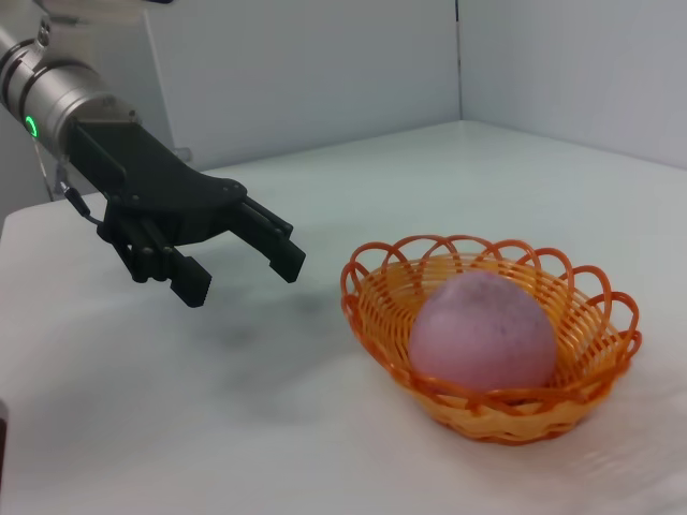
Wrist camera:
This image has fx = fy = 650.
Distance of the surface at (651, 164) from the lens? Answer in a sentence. Seen from the camera, the surface at (651, 164) lies at a depth of 62.9 centimetres.
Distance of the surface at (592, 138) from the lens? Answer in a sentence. Seen from the camera, the surface at (592, 138) lies at a depth of 70.9 centimetres.
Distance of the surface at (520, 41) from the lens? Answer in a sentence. Seen from the camera, the surface at (520, 41) lies at a depth of 78.1 centimetres.
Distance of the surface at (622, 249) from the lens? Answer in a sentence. Seen from the camera, the surface at (622, 249) lies at a depth of 45.8 centimetres.
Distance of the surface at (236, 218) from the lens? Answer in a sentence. Seen from the camera, the surface at (236, 218) lies at a depth of 38.5 centimetres.
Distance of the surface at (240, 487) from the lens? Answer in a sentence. Seen from the camera, the surface at (240, 487) lies at a depth of 27.9 centimetres.
